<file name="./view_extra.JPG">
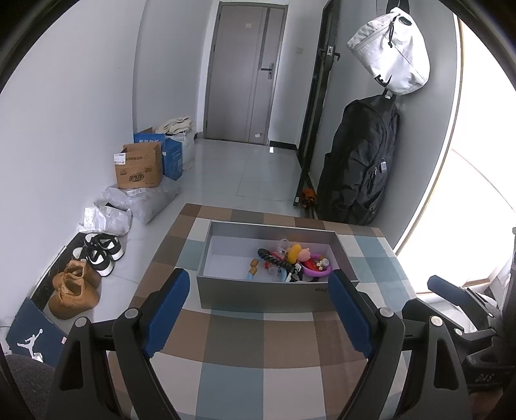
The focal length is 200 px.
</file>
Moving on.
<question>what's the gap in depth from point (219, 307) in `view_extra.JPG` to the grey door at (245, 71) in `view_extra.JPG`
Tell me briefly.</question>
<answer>166.3 cm more distance.</answer>
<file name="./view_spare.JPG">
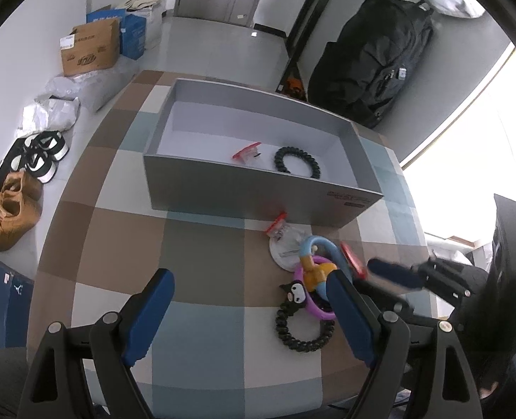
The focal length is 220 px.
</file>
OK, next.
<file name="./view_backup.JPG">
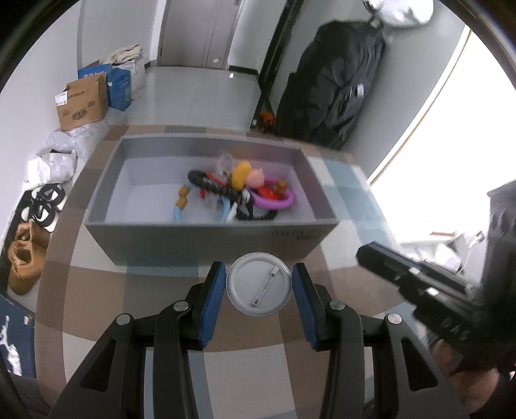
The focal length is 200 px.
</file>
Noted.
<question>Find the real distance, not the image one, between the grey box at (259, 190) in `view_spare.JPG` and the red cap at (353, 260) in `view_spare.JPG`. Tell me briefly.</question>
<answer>10.1 cm or so.</answer>
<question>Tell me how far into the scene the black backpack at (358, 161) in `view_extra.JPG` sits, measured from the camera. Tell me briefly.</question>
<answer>Estimated at 48.1 cm.</answer>
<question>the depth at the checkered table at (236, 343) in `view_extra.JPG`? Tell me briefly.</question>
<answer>18.6 cm from the camera.</answer>
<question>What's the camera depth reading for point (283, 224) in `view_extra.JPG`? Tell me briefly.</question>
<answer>Depth: 38.3 cm.</answer>
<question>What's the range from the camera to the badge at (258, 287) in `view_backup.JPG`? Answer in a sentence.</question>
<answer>The badge at (258, 287) in `view_backup.JPG` sits about 11.5 cm away.</answer>
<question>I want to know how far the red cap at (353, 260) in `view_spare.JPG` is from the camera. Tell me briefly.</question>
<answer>Somewhere near 17.0 cm.</answer>
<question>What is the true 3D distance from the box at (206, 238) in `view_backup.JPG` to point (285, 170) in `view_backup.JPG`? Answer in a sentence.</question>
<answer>That's roughly 13.0 cm.</answer>
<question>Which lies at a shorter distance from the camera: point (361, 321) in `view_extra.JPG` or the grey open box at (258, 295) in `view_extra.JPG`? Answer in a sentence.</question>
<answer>That's point (361, 321) in `view_extra.JPG`.</answer>
